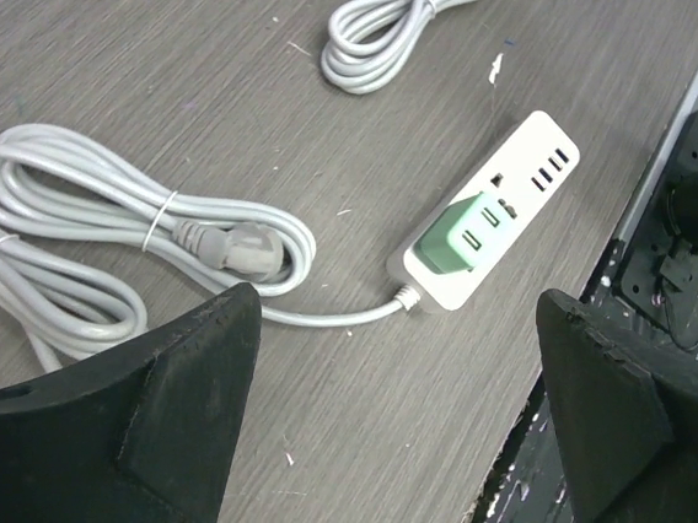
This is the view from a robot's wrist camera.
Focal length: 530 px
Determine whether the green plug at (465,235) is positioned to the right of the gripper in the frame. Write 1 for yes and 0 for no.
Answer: 1
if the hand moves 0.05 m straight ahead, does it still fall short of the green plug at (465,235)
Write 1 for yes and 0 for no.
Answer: 1
